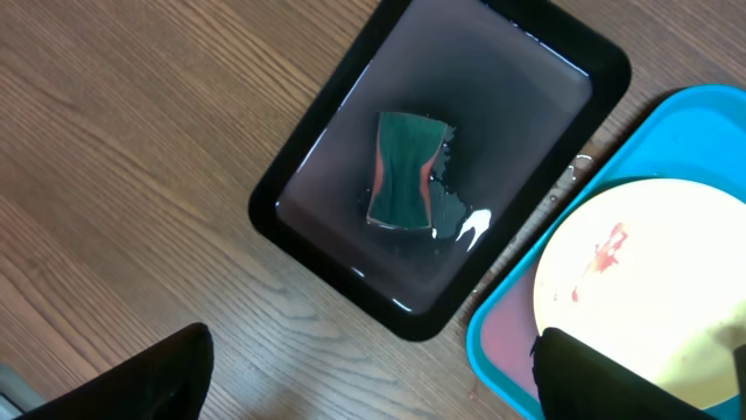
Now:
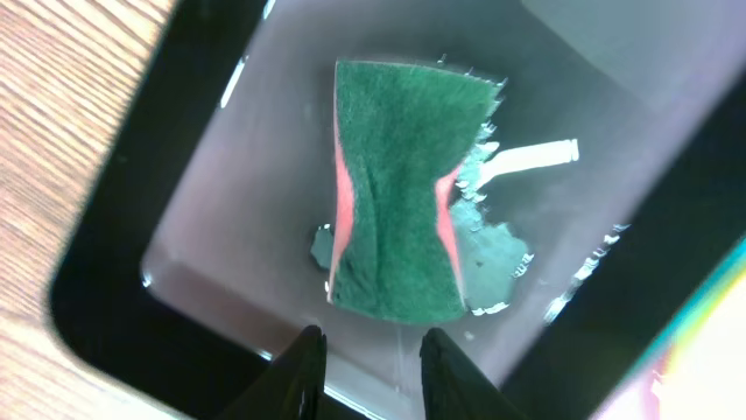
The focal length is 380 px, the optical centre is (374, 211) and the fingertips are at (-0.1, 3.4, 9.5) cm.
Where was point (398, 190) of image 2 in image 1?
[403, 168]
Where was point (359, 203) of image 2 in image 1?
[385, 173]
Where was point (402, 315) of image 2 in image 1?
[401, 225]
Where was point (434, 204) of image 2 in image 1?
[419, 177]
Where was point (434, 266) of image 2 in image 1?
[417, 203]
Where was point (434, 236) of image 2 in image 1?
[417, 190]
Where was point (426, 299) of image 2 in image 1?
[412, 218]
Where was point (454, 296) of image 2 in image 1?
[425, 218]
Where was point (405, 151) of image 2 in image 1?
[406, 151]
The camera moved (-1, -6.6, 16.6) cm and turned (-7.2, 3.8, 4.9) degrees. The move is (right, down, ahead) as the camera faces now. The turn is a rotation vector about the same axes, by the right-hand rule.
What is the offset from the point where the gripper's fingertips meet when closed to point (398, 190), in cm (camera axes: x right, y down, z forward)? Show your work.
Match in image 1: (403, 168)
Lens distortion: small
Without the rotation = (403, 168) rotated by (7.2, -3.8, -4.9) degrees = (372, 118)
Disparity in y = 118 - 190 = -72 px
Pixels from centre = 118 - 211 = -93 px
Depth = (focal length * move down - pixels from centre * move ahead) / disparity = (380 * (-6.6) - (-93) * 16.6) / (-72) = (-2508 - (-1543.8)) / (-72) = -964.2 / (-72) = 13.4 cm
Right of the camera = (x - centre x) * depth / focal length = (398 - 374) * 13.4 / 380 = 0.8 cm
Down from the camera = (y - centre y) * depth / focal length = (190 - 211) * 13.4 / 380 = -0.7 cm
From the fingertips = (right, down, depth) - fingertips = (0.8, -0.7, 13.4) - (-0.1, 3.4, 9.5) = (0.9, -4.1, 3.9) cm
Would the fingertips close on that exact spot? no
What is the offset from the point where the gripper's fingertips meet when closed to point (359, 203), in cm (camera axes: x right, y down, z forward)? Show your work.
Match in image 1: (385, 173)
Lens distortion: small
Without the rotation = (385, 173) rotated by (7.2, -3.8, -4.9) degrees = (354, 124)
Disparity in y = 124 - 203 = -79 px
Pixels from centre = 124 - 211 = -87 px
Depth = (focal length * move down - pixels from centre * move ahead) / disparity = (380 * (-6.6) - (-87) * 16.6) / (-79) = (-2508 - (-1444.2)) / (-79) = -1063.8 / (-79) = 13.5 cm
Right of the camera = (x - centre x) * depth / focal length = (359 - 374) * 13.5 / 380 = -0.5 cm
Down from the camera = (y - centre y) * depth / focal length = (203 - 211) * 13.5 / 380 = -0.3 cm
From the fingertips = (right, down, depth) - fingertips = (-0.5, -0.3, 13.5) - (-0.1, 3.4, 9.5) = (-0.4, -3.7, 4.0) cm
Would the fingertips close on that exact spot? no
